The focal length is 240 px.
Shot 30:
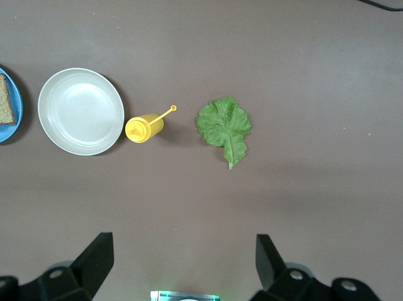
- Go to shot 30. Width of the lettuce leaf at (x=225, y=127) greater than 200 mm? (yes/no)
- No
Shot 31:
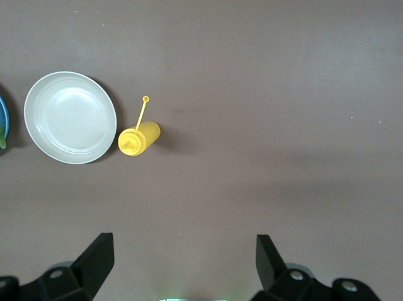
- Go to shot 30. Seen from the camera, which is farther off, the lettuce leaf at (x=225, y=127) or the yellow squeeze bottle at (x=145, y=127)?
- The lettuce leaf
